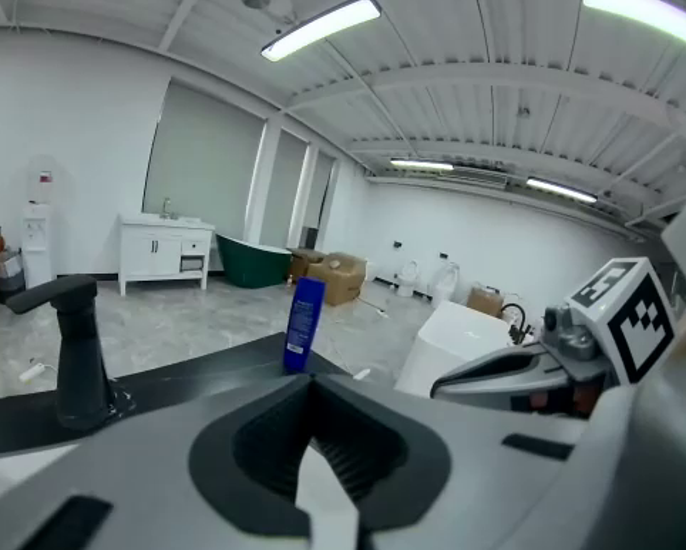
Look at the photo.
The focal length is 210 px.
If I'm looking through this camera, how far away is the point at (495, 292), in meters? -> 3.94
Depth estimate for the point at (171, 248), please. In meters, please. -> 1.79
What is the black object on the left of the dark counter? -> It is a black faucet.
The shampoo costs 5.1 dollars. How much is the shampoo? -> The shampoo costs 5.1 dollars.
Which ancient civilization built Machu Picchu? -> The Inca
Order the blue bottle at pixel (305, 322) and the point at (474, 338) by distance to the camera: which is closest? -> blue bottle at pixel (305, 322)
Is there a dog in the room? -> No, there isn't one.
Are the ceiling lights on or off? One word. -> On
